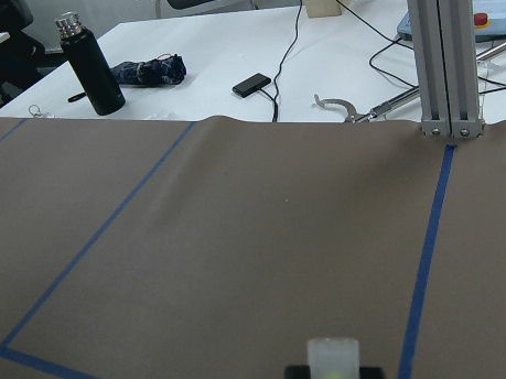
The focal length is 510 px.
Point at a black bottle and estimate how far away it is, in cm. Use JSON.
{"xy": [78, 44], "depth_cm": 106.6}
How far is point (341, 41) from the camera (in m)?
1.148
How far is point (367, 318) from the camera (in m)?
0.440
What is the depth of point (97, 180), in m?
0.738
